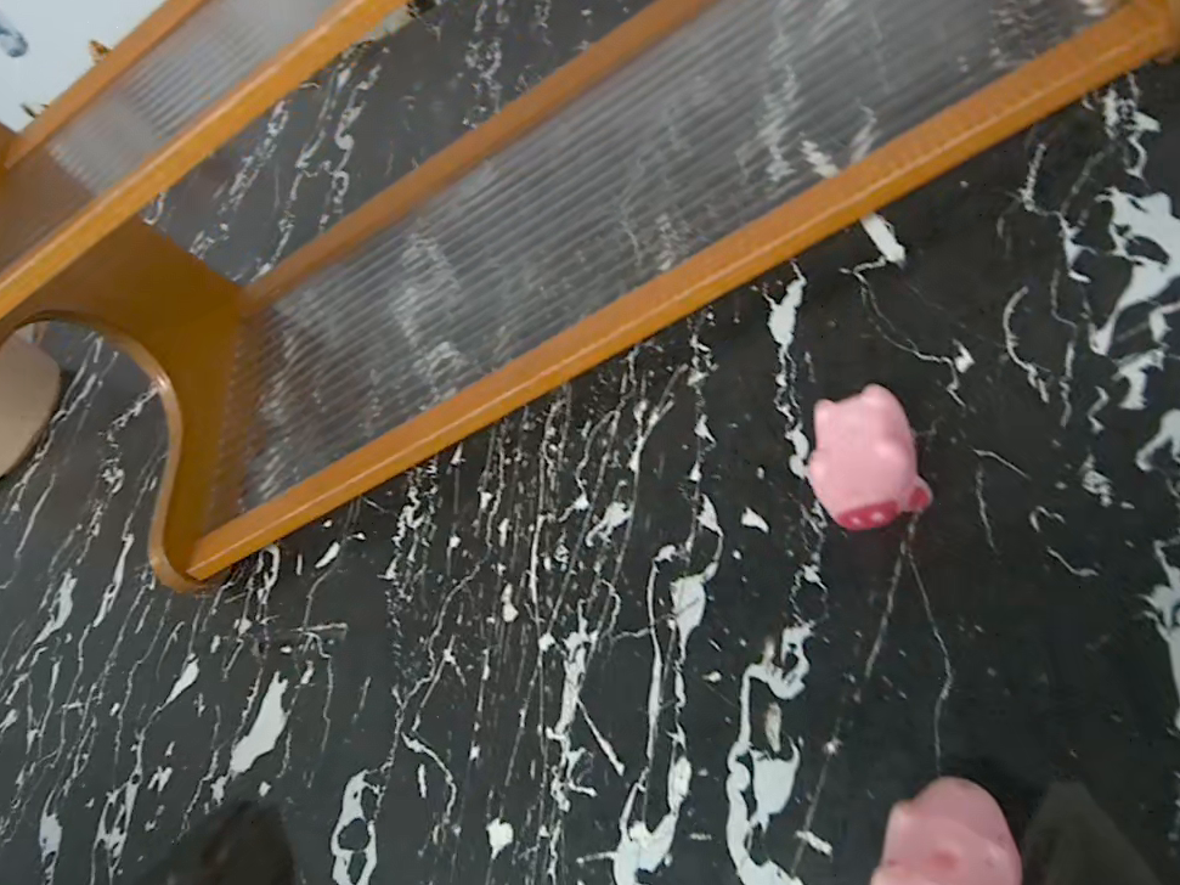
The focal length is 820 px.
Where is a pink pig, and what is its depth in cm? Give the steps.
Pixel: (862, 461)
Endpoints: (842, 400), (883, 524)
Size in the image = sqrt((883 - 842)**2 + (524 - 400)**2) = 131 px
Actual size ~ 3.9 cm
Distance = focal length * actual size / size in the image = 820 * 3.9 / 131 = 24.4 cm
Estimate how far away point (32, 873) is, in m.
0.411
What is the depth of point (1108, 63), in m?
0.274
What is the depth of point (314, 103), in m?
0.652
